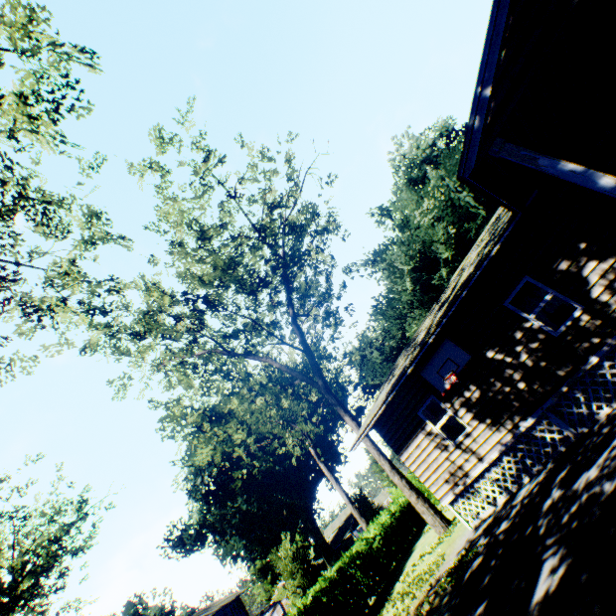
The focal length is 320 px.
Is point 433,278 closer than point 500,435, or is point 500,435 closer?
point 500,435

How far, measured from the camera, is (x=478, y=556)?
8085 millimetres

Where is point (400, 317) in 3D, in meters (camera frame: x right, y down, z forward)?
(9.93, 1.00, 33.95)

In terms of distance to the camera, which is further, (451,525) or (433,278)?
(433,278)

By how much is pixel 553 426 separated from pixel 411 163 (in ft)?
122

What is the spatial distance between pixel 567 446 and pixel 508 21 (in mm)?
10161

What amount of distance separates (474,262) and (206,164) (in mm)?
13507

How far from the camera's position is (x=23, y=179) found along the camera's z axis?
903cm

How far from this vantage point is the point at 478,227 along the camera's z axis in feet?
95.8

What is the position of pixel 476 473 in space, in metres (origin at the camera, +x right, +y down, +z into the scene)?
(5.57, 5.48, 10.50)

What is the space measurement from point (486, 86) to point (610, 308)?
6842mm

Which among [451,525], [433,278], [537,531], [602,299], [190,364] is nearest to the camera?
[537,531]

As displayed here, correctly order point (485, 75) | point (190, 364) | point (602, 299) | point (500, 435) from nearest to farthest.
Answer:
point (485, 75) < point (602, 299) < point (500, 435) < point (190, 364)

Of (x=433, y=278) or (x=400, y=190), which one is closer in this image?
(x=433, y=278)

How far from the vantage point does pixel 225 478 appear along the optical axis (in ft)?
129

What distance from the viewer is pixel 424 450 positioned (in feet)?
38.8

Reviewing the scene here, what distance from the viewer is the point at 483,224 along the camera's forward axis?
2856 cm

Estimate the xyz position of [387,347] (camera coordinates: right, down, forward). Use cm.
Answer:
(1361, 667, 5411)

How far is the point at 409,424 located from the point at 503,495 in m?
3.58

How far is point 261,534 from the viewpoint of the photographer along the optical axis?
3750cm

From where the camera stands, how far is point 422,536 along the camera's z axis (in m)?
19.1

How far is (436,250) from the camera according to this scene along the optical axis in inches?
1158

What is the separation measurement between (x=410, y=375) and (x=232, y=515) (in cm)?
3718
